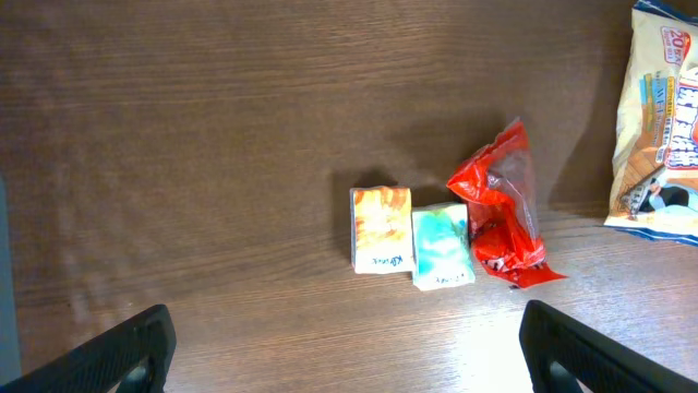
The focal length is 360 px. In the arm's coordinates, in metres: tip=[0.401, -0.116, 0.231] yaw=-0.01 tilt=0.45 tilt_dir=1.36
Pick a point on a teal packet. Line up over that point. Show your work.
Teal packet: pixel (440, 219)
Where the gripper would land: (324, 227)
Offset right in the image ≈ 0.102 m
Offset up in the image ≈ 0.010 m
Image right, in the arm's axes = (cos(yaw), sin(yaw)) = (cos(-0.01), sin(-0.01)) = (1.000, -0.010)
Image up, in the arm's axes = (-sin(yaw), cos(yaw)) = (0.010, 1.000)
Move = offset right * image right + offset up * image up = 0.102 * (1.000, -0.010) + 0.010 * (0.010, 1.000) = (0.102, 0.009) m
New position = tip + move = (0.401, -0.116) + (0.102, 0.009) = (0.503, -0.107) m
Length of the move = sqrt(0.102^2 + 0.009^2) = 0.102 m
Lined up before moving (within 0.02 m)? 0.102 >= 0.02, so no
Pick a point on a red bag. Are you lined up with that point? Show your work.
Red bag: pixel (493, 181)
Where the gripper would land: (324, 227)
Offset right in the image ≈ 0.151 m
Offset up in the image ≈ 0.045 m
Image right, in the arm's axes = (cos(yaw), sin(yaw)) = (cos(-0.01), sin(-0.01)) = (1.000, -0.010)
Image up, in the arm's axes = (-sin(yaw), cos(yaw)) = (0.010, 1.000)
Move = offset right * image right + offset up * image up = 0.151 * (1.000, -0.010) + 0.045 * (0.010, 1.000) = (0.151, 0.043) m
New position = tip + move = (0.401, -0.116) + (0.151, 0.043) = (0.552, -0.073) m
Length of the move = sqrt(0.151^2 + 0.043^2) = 0.157 m
Lined up (within 0.02 m)? 0.157 >= 0.02, so no
